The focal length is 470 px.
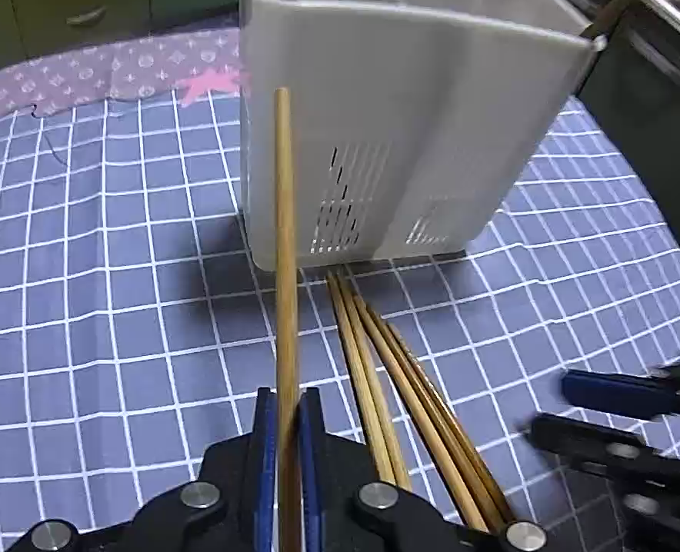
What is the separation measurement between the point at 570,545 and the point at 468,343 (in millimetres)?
130

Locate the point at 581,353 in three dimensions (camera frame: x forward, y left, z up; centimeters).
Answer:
(26.7, -15.3, -4.7)

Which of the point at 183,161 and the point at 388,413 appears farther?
the point at 183,161

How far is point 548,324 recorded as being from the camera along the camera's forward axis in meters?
0.271

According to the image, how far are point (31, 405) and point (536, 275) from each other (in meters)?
0.302

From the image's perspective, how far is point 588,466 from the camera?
0.510ft

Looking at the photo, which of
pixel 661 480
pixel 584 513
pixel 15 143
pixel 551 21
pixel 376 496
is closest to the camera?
pixel 376 496

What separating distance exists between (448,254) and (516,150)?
0.309 feet

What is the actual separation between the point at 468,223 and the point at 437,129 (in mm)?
84

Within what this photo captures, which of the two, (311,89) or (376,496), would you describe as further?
(311,89)

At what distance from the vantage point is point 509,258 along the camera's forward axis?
29.1cm

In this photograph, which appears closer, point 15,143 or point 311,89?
point 311,89

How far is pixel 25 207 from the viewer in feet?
0.820

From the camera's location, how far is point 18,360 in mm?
201

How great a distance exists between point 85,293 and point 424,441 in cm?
19.3

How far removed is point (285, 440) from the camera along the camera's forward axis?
112 mm

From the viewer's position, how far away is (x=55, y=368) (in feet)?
0.668

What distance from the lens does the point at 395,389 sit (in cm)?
23.5

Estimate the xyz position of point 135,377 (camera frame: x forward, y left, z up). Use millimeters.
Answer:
(211, 98, -50)

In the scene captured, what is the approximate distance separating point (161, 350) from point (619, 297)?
0.301 m

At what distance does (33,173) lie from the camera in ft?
0.868

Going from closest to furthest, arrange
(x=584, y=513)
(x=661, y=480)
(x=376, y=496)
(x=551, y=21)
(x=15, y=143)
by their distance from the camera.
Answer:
1. (x=376, y=496)
2. (x=661, y=480)
3. (x=551, y=21)
4. (x=584, y=513)
5. (x=15, y=143)

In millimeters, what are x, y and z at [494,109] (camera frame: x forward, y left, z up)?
(177, -64, 67)
